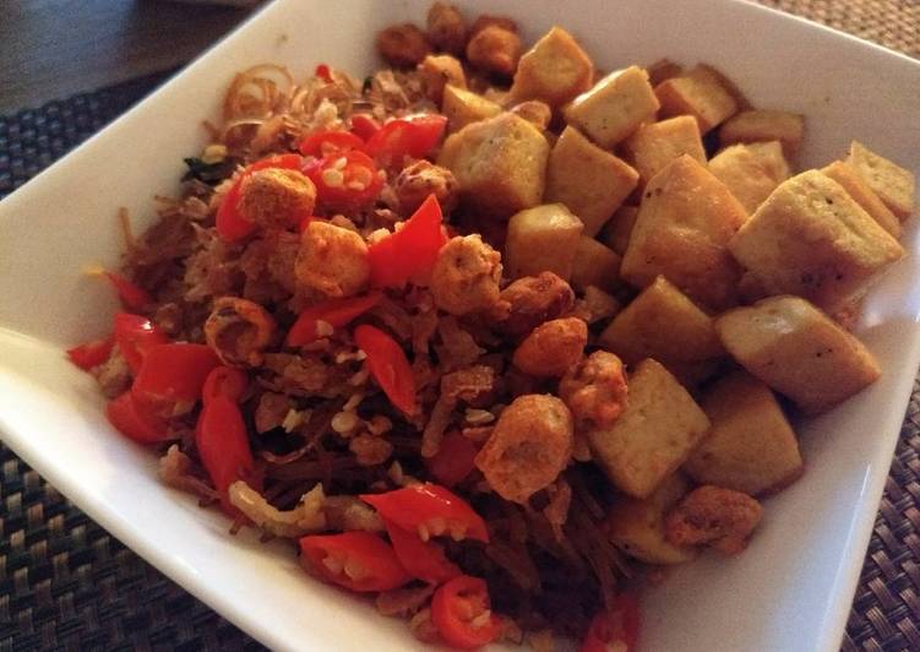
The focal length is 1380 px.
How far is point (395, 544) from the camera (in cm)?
21.8
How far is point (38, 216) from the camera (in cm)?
24.3
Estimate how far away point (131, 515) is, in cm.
20.8
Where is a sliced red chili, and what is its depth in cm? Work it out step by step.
Pixel: (429, 512)
Opposite edges: (361, 495), (484, 526)
Span in pixels = √((484 - 361)² + (526 - 495)²) = 127 px
True span ≈ 2.0 cm
Depth = focal length · true span / span in pixels = 1380 · 2.0 / 127 = 21.7 cm
